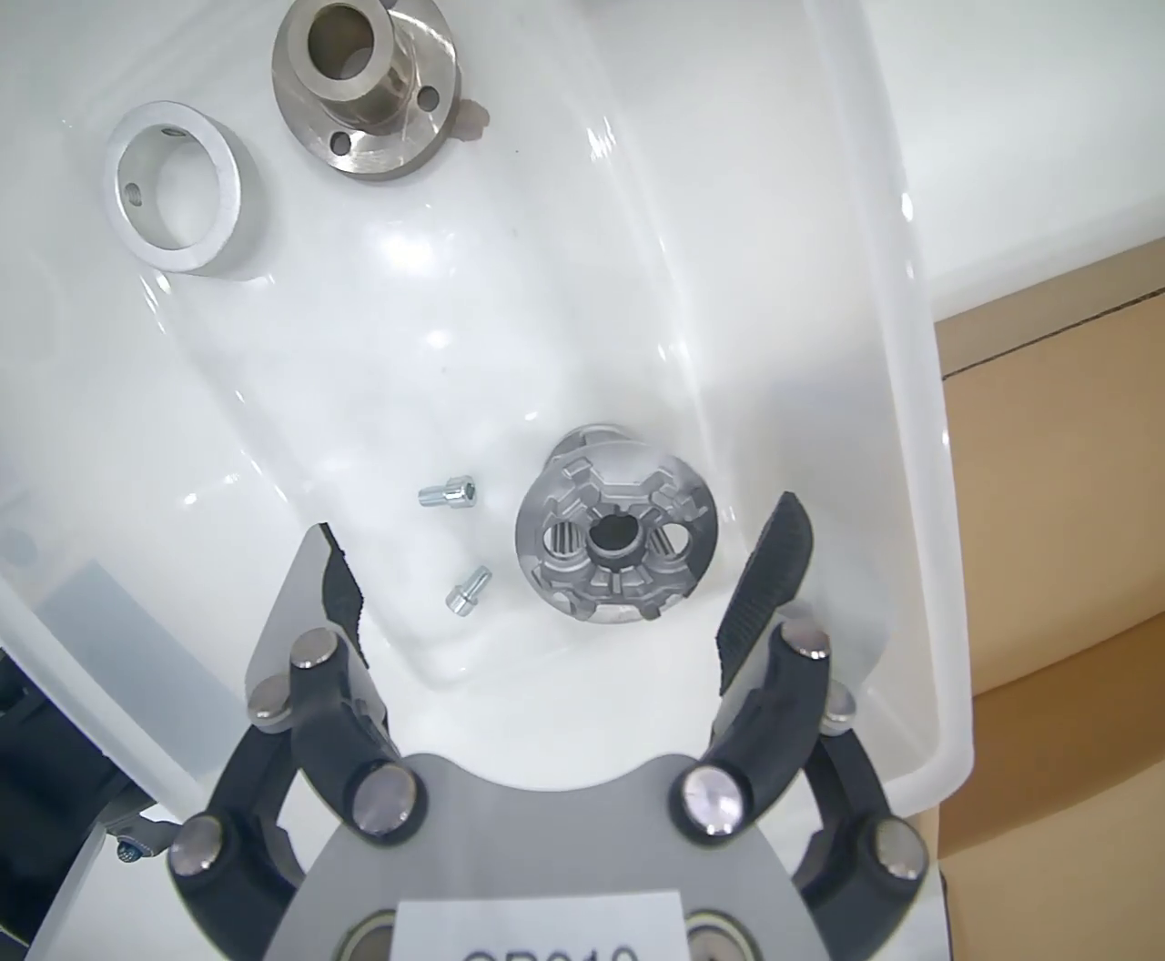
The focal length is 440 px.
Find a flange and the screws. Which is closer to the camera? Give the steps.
Flange: pixel (364, 87), depth ≈ 11.5 cm
Screws: pixel (450, 494), depth ≈ 18.1 cm
Depths: 11.5 < 18.1
Closer: flange
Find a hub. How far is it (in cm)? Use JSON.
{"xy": [617, 535], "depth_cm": 11.1}
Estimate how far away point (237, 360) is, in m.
0.16
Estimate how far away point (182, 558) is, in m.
0.19
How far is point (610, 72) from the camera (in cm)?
13.1
